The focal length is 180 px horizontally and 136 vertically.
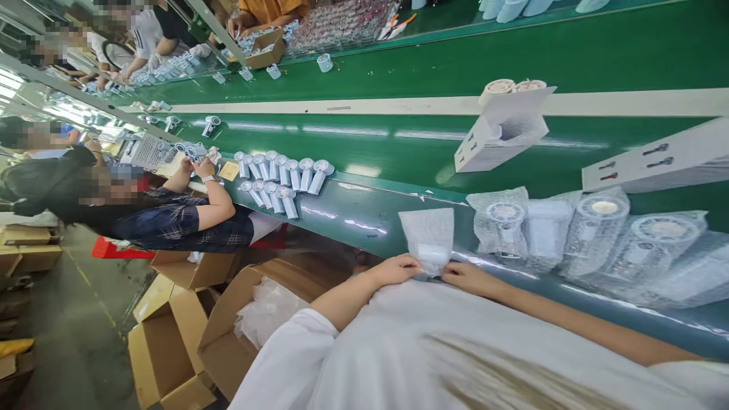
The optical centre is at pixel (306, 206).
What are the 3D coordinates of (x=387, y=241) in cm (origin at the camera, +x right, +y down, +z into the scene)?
(23.5, 13.3, 51.9)

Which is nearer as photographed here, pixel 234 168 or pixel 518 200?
pixel 518 200

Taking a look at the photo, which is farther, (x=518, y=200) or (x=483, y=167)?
(x=483, y=167)

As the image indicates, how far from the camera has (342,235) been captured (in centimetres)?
58.3

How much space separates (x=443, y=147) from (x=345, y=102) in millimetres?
420

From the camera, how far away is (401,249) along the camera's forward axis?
0.503 m

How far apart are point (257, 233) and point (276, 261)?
0.722ft

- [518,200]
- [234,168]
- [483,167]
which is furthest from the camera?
[234,168]

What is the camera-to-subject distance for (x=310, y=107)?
75.6cm

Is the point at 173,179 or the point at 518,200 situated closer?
the point at 518,200

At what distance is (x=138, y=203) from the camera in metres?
0.738

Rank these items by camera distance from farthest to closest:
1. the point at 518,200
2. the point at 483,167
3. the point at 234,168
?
the point at 234,168 > the point at 483,167 > the point at 518,200

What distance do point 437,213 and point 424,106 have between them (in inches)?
18.18

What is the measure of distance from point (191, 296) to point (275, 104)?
67.53 inches

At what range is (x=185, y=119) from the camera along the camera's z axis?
1.164m

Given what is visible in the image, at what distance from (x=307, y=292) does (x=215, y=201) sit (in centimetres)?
61.6

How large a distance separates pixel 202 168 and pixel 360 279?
33.55 inches

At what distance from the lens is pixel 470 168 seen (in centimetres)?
46.8

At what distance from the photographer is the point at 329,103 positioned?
2.361 feet

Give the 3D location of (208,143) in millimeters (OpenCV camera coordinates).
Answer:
(-596, -508, 1090)

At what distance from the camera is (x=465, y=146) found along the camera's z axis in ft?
1.403

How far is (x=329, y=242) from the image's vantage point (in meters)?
1.333

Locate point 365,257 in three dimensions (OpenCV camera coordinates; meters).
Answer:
(0.422, 0.479, 1.260)
